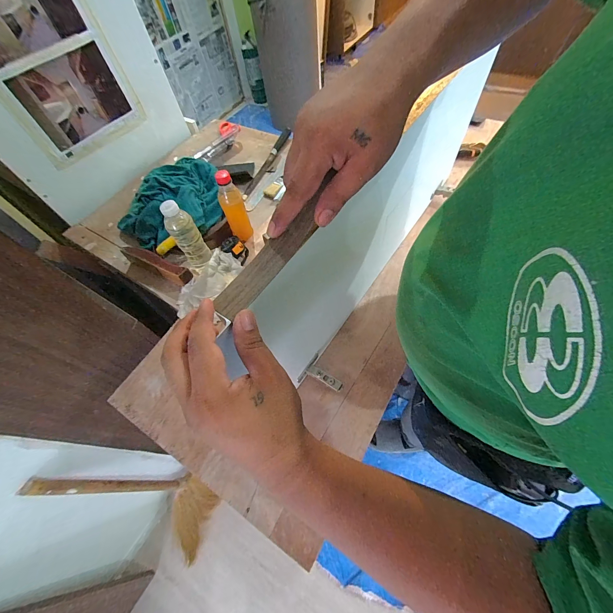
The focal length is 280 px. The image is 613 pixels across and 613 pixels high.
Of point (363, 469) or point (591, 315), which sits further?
point (363, 469)

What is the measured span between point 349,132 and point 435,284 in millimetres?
155

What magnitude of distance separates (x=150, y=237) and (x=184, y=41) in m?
2.206

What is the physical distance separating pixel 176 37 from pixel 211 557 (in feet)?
9.586

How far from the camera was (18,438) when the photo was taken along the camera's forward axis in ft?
1.676

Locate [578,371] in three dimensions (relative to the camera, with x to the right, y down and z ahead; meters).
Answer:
(0.143, 0.034, 0.149)

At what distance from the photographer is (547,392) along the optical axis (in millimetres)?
166

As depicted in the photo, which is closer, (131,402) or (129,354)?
(131,402)

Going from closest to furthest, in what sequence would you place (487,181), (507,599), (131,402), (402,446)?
(507,599) < (487,181) < (131,402) < (402,446)

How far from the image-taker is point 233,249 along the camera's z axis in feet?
2.157

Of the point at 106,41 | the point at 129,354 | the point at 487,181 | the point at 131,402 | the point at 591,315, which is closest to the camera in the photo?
the point at 591,315

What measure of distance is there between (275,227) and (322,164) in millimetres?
67

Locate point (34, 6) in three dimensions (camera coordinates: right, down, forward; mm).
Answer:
(-598, -660, 624)

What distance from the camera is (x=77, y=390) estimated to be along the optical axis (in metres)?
0.572

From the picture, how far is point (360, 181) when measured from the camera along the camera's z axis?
0.237m

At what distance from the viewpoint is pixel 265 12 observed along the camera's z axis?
1718 mm

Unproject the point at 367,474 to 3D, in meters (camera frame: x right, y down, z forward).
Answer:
(0.049, 0.135, 0.228)

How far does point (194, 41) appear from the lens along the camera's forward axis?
81.35 inches

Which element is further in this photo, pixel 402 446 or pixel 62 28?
pixel 402 446

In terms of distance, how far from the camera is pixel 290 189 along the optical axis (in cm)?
23.7

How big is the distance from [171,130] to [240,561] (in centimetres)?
160.1

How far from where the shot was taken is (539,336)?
0.551 feet

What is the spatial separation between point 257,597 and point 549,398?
4.026ft
